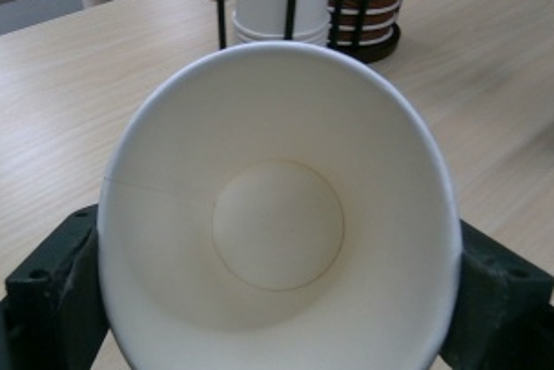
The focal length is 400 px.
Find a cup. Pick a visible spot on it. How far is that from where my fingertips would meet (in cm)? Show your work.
Where the fingertips would meet: at (260, 219), depth ≈ 11.2 cm
Cup: at (276, 225), depth ≈ 11.9 cm
Forward = object depth - fingertip depth = 11.9 - 11.2 = 0.7 cm
Right of the fingertips ≈ 0.6 cm
Down from the fingertips ≈ 0.2 cm
Straight-line distance = √(forward² + right² + down²) = √(0.7² + 0.6² + 0.2²) = 0.9 cm
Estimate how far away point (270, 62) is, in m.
0.083
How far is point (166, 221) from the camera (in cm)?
9.9
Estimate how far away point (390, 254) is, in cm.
9.0
